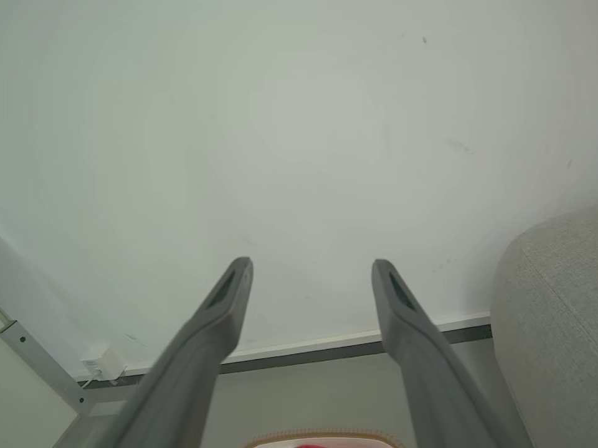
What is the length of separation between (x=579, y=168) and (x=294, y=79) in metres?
0.482

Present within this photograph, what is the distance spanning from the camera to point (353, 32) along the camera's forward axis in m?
0.459

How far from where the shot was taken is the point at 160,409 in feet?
0.188

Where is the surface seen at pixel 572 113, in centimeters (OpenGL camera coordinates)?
(41.1, 16.8, -43.8)

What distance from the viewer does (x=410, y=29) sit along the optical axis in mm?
442

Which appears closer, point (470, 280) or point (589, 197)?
point (589, 197)

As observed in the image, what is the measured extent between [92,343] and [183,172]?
68.3 centimetres

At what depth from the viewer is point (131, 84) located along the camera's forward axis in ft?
1.831

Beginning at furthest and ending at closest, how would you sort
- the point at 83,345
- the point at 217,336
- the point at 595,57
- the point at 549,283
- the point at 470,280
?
the point at 83,345, the point at 470,280, the point at 595,57, the point at 549,283, the point at 217,336

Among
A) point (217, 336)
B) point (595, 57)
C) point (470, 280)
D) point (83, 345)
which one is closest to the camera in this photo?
point (217, 336)

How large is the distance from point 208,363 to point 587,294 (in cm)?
35.9

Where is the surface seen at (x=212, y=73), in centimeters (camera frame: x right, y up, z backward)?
(-14.4, 24.6, -52.3)

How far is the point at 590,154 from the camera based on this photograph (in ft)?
1.483

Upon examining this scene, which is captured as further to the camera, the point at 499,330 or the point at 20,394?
the point at 20,394

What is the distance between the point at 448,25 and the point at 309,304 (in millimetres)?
567

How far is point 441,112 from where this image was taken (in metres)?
0.477

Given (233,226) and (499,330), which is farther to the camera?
(233,226)

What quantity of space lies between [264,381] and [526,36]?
2.836 feet

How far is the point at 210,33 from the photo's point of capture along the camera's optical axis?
499mm

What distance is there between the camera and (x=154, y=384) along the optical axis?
0.205ft

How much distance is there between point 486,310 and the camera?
1.990ft

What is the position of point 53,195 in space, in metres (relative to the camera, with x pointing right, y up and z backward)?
(-0.552, 0.062, -0.697)

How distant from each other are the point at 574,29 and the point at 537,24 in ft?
0.167
